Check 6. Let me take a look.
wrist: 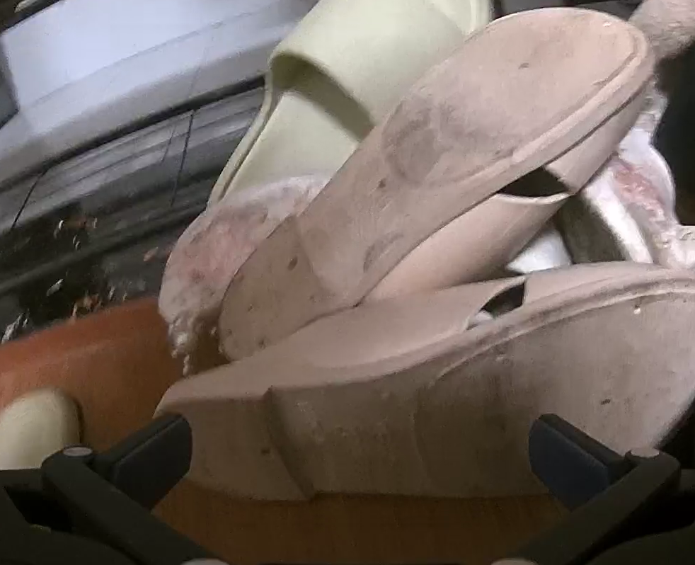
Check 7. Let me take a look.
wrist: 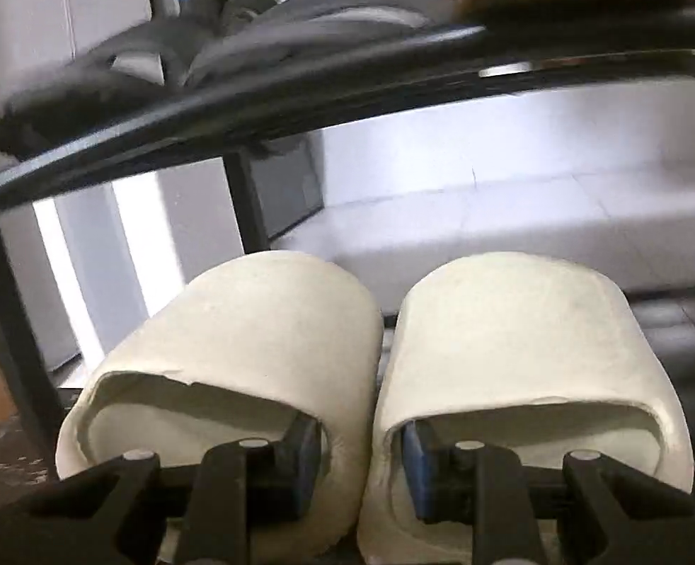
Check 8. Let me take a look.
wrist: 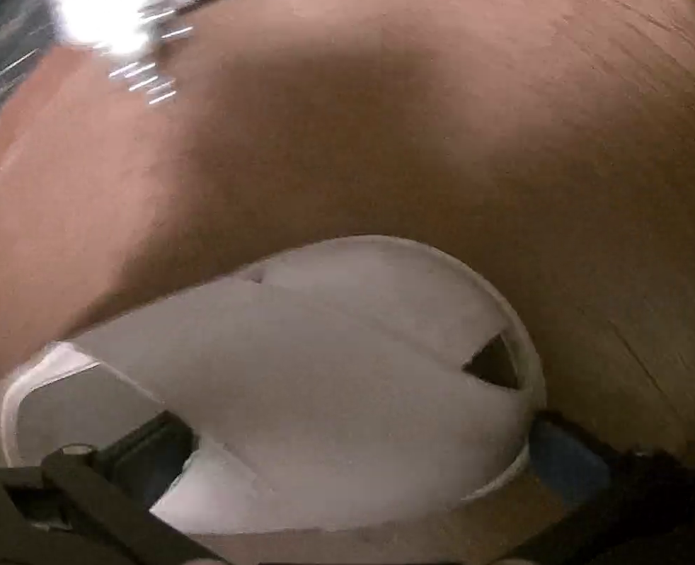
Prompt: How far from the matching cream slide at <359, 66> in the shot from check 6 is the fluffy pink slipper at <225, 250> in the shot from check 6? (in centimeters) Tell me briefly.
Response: Best guess: 12.4 cm.

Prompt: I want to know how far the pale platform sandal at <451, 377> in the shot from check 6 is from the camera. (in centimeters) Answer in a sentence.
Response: It's about 17.5 cm away.

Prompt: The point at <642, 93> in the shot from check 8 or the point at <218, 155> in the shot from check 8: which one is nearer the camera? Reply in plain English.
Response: Going with the point at <642, 93> in the shot from check 8.

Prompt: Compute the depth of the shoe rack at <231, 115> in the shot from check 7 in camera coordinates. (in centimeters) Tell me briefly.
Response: Looks like 17.0 cm.

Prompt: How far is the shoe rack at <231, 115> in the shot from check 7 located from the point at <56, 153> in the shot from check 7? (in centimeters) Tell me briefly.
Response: 8.5 cm or so.

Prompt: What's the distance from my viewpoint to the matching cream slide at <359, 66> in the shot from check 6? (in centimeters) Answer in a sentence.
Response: The camera is 26.7 cm from the matching cream slide at <359, 66> in the shot from check 6.

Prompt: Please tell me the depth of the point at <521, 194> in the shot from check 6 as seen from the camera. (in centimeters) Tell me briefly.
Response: 19.7 cm.

